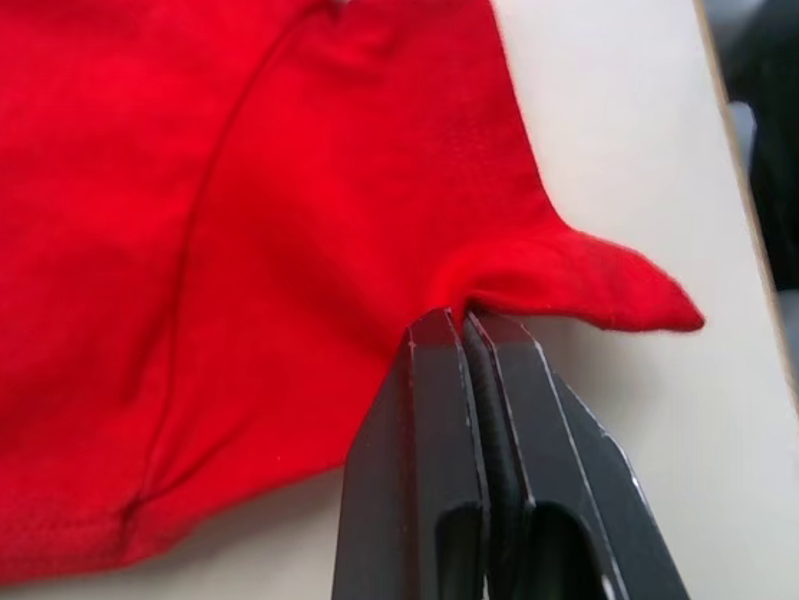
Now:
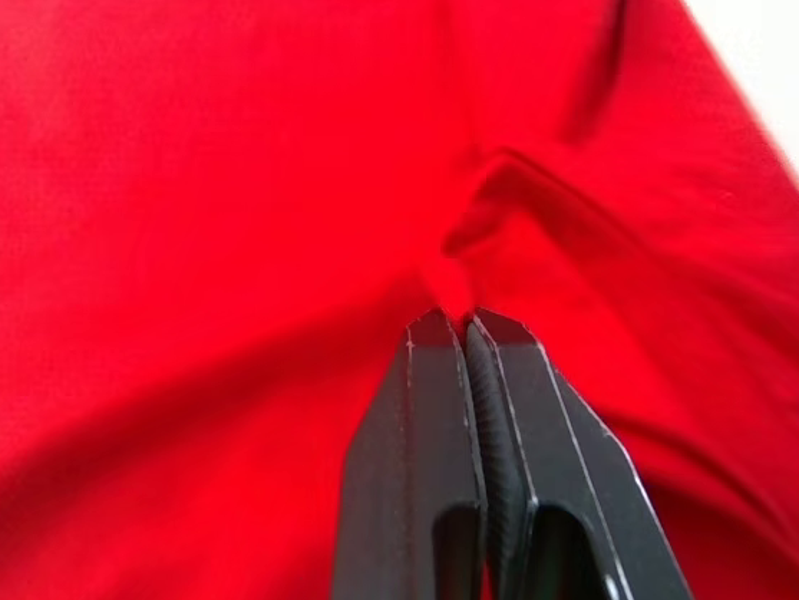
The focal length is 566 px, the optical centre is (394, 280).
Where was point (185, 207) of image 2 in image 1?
out of view
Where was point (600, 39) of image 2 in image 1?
out of view
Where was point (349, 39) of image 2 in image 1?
out of view
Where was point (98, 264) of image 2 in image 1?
out of view
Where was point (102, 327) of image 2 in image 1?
out of view
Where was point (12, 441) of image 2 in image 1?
out of view
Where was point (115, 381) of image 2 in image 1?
out of view
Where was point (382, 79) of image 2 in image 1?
out of view
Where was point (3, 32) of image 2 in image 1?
out of view
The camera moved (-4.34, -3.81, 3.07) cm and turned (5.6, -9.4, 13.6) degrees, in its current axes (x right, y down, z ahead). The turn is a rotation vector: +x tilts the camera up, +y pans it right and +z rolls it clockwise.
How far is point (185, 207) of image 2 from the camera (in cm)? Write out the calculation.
Match in image 1: out of view, so can't triangulate
Estimated depth: about 13.0 cm
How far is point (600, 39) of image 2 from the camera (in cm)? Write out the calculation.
Match in image 1: out of view, so can't triangulate
Estimated depth: about 12.8 cm
